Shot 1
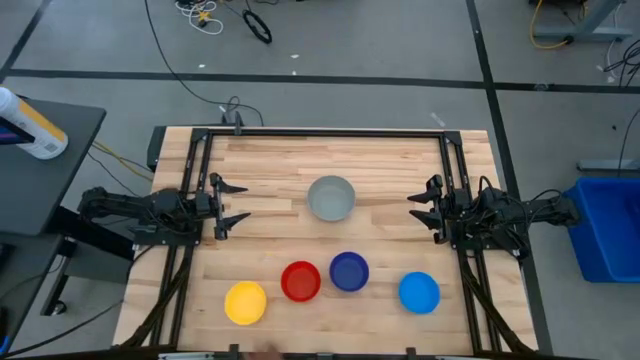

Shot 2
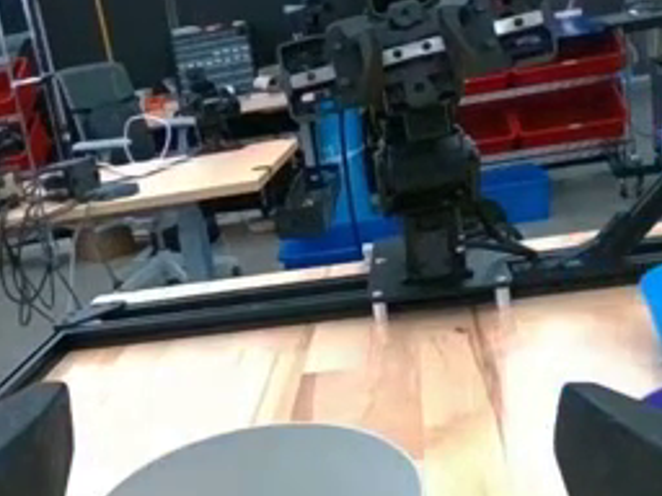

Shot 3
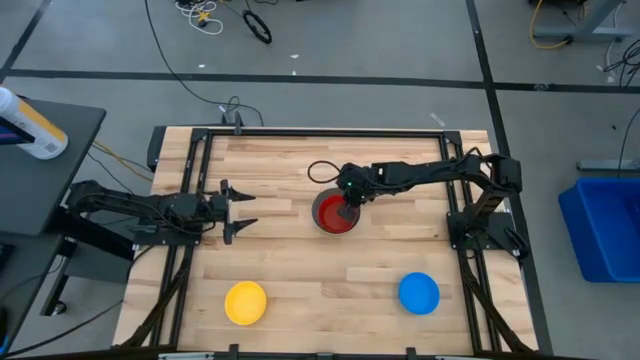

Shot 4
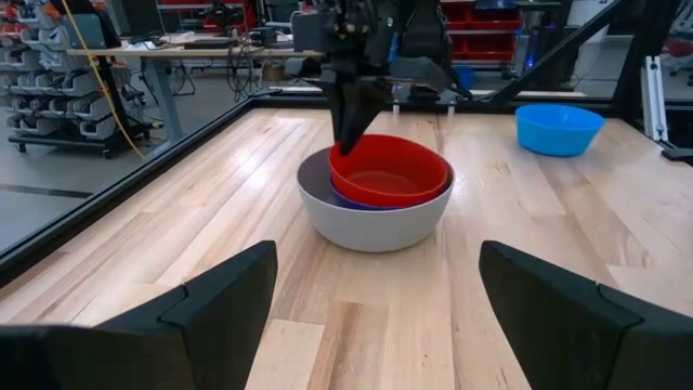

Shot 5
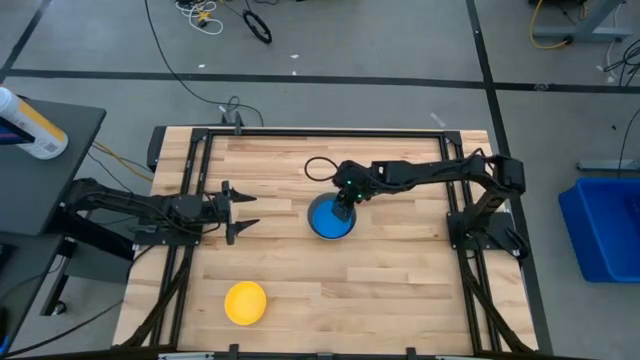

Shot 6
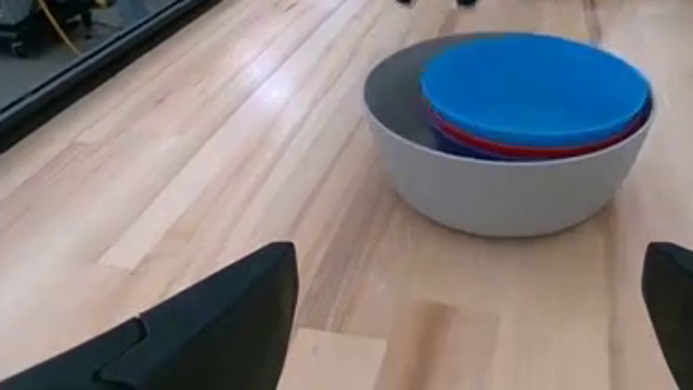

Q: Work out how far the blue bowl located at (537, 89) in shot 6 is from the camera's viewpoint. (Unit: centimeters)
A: 34 cm
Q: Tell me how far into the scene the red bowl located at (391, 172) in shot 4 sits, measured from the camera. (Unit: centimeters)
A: 40 cm
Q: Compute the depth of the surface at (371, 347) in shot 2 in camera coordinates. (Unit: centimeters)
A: 70 cm
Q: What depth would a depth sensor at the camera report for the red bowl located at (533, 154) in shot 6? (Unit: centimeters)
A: 27 cm
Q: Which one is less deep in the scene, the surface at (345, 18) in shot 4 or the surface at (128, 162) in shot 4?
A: the surface at (345, 18) in shot 4
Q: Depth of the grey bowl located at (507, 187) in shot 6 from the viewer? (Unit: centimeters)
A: 27 cm
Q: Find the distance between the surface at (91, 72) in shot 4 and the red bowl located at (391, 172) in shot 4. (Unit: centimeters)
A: 267 cm
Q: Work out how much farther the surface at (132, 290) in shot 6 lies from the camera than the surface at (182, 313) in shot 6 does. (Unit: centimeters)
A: 23 cm
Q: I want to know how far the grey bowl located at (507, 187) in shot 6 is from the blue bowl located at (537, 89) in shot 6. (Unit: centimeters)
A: 9 cm
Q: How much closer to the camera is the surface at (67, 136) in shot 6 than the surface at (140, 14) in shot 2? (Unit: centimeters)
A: 339 cm
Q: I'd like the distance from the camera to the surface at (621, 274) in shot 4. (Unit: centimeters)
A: 31 cm
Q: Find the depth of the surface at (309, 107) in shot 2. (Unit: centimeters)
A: 61 cm
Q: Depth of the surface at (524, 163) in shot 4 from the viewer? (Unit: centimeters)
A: 50 cm
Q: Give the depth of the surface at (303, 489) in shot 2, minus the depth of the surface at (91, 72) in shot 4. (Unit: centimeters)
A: -182 cm
